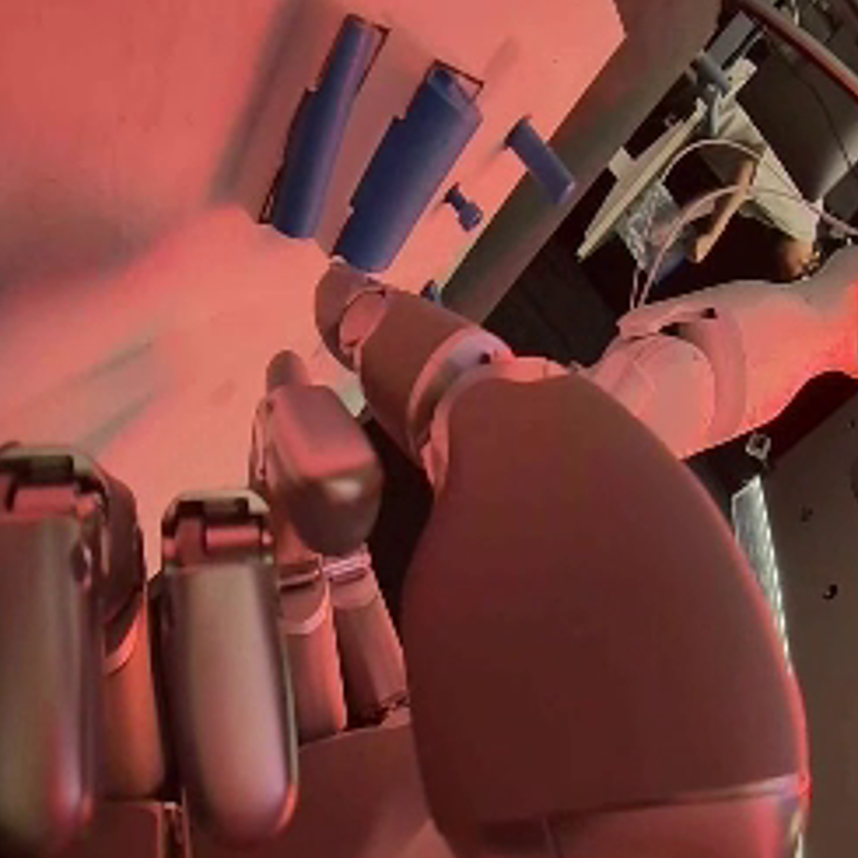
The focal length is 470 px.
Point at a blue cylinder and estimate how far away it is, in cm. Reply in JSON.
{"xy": [443, 117], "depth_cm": 12.7}
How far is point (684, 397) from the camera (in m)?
0.329
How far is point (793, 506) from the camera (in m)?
2.326
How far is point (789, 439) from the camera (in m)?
2.604
